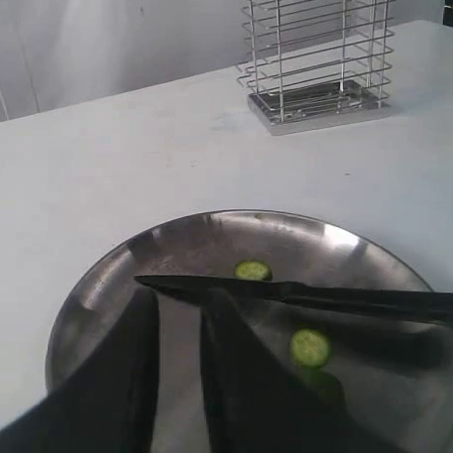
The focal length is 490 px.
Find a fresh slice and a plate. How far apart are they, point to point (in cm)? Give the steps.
Fresh slice: at (255, 270), depth ≈ 36.6 cm
Plate: at (402, 373), depth ≈ 28.6 cm
Gap across the image ≈ 8.5 cm
Depth gap = 36.6 - 28.6 = 8.0 cm
Total distance = √(gap across the image² + depth gap²) = √(8.5² + 8.0²) = 11.7 cm
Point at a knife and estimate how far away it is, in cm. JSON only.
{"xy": [417, 306], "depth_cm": 29.1}
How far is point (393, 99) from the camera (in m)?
0.655
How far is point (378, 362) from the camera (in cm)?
29.4
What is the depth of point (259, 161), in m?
0.536
